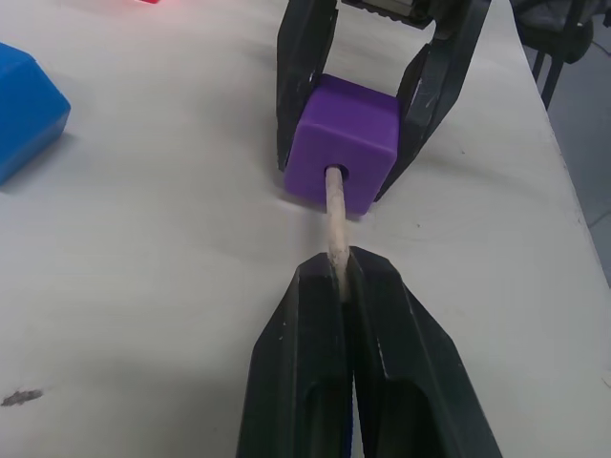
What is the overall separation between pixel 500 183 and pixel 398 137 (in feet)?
0.235

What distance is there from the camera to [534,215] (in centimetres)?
15.4

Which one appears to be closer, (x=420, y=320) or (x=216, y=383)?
(x=420, y=320)

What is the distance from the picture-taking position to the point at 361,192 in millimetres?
122

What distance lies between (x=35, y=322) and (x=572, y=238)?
0.612 feet

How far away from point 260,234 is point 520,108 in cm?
17.0

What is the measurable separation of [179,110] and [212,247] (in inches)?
2.65

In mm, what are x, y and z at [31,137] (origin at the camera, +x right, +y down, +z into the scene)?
(-79, -26, 107)

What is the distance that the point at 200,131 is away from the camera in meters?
0.145

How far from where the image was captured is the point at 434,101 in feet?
0.377

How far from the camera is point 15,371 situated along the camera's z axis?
88mm

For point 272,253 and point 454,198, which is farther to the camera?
point 454,198

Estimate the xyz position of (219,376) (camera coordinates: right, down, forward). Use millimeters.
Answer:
(-22, 37, 94)

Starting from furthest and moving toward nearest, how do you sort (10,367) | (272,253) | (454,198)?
(454,198)
(272,253)
(10,367)

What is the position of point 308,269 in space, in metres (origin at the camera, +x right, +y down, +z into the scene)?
(0.000, 0.009, 0.085)

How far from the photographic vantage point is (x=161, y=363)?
9.4cm

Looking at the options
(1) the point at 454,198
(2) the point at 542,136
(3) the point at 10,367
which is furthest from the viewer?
(2) the point at 542,136

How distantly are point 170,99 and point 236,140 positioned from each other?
0.035 metres

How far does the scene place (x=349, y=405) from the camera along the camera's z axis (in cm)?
6.4

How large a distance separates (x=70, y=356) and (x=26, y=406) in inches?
0.51

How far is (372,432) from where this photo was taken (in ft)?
0.205

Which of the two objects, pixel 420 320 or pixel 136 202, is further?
pixel 136 202

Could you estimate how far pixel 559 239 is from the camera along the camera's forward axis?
14.8 cm
